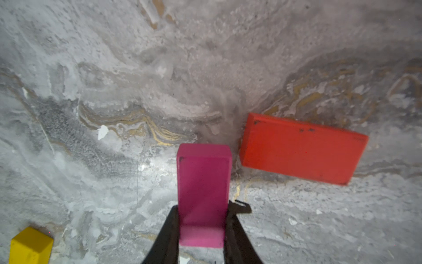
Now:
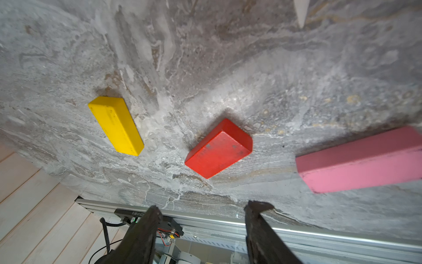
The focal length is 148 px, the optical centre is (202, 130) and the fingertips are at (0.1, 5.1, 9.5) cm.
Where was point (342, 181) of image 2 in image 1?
out of view
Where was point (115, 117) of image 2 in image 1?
[35, 259]
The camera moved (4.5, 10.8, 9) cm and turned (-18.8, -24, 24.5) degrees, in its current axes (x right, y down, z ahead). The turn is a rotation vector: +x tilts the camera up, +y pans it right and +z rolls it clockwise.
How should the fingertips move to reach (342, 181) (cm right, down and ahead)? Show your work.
In image 1: out of view, so can't triangulate
Estimated depth ~ 10.1 cm
Right of the camera ~ 9.6 cm
Down from the camera ~ 3.2 cm
From the fingertips = (right, down, depth) - fingertips = (9.6, 3.2, 10.1) - (0.1, 5.1, 9.5) = (9.5, -1.9, 0.6) cm
Between the fingers? no
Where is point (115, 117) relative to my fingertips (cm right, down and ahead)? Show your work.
In image 1: (35, 259)
Lens distortion: small
Without the rotation = (35, 259) rotated by (18.8, 24, -24.5) degrees = (182, 199)
Shift in y = 199 - 117 = 82 px
Pixels from centre = 199 - 130 = 69 px
Depth = (focal length * move down - pixels from centre * move ahead) / shift = (148 * 10.8 - 69 * 9) / 82 = (1598.4 - 621) / 82 = 977.4 / 82 = 11.9 cm
Right of the camera = (x - centre x) * depth / focal length = (115 - 202) * 11.9 / 148 = -7.0 cm
Down from the camera = (y - centre y) * depth / focal length = (117 - 130) * 11.9 / 148 = -1.0 cm
From the fingertips = (right, down, depth) - fingertips = (-7.0, -1.0, 11.9) - (0.1, 5.1, 9.5) = (-7.1, -6.1, 2.4) cm
Between the fingers? no
